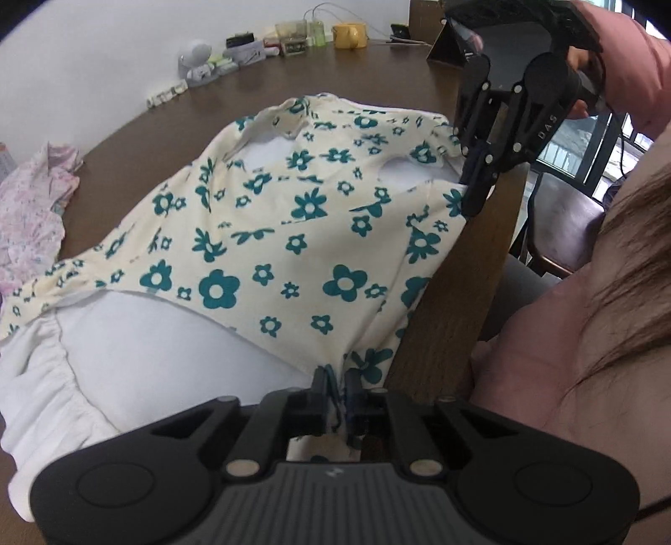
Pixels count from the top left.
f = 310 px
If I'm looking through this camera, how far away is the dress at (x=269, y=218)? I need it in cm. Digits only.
24.4

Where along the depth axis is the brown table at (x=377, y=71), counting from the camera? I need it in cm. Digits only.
50.2

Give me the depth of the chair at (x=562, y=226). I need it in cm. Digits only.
56.9

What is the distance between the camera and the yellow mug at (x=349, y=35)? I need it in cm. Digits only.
61.7

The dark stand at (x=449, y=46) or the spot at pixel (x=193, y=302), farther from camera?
dark stand at (x=449, y=46)

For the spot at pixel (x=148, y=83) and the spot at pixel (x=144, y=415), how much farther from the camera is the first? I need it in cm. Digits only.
35.1

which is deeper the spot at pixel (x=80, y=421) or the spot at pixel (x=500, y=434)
spot at pixel (x=80, y=421)

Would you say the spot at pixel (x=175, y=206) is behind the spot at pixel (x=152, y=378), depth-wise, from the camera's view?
yes

